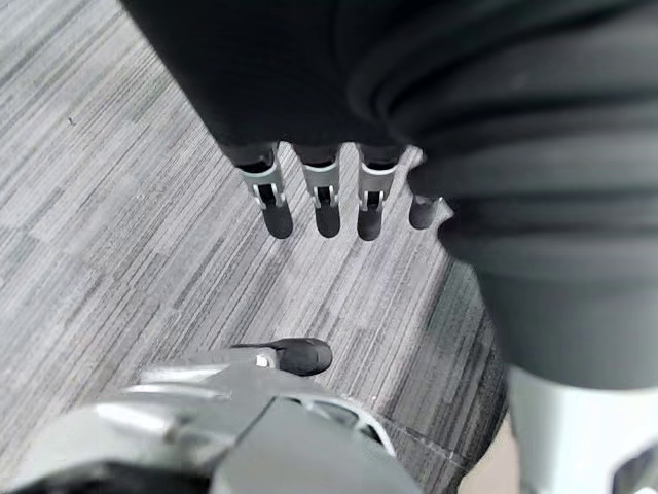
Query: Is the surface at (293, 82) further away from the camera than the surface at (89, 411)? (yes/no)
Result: No
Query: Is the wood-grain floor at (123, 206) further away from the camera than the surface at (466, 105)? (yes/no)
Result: Yes
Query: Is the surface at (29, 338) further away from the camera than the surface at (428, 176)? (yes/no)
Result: Yes
